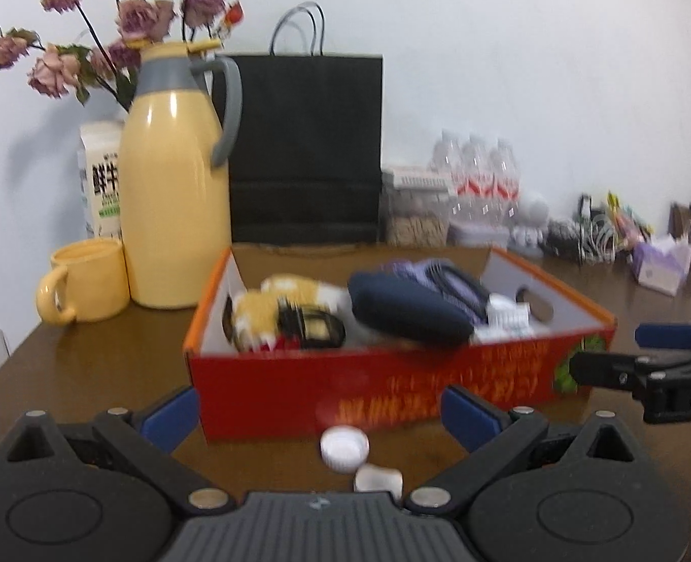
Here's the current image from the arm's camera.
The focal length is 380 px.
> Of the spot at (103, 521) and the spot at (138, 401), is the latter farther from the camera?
yes
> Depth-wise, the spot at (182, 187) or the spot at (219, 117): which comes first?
the spot at (182, 187)
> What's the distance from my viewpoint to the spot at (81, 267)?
about 343 mm
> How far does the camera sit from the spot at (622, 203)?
about 810 mm
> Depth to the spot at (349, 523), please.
about 52 mm
